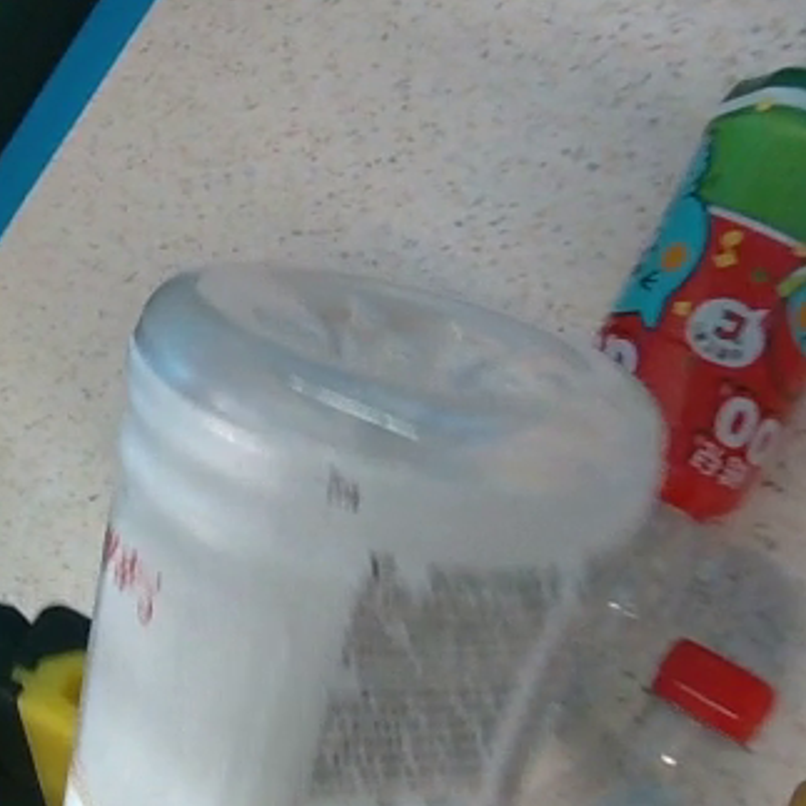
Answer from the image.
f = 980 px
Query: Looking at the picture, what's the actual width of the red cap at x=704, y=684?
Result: About 0.018 m, judging by the image.
